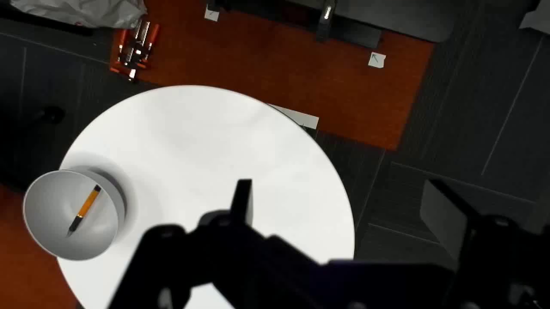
The breadth of the bowl located at (x=47, y=210) is about 17.8 centimetres.
distance from the table located at (x=188, y=137) to the pen located at (x=88, y=203) is roughly 23.2 centimetres
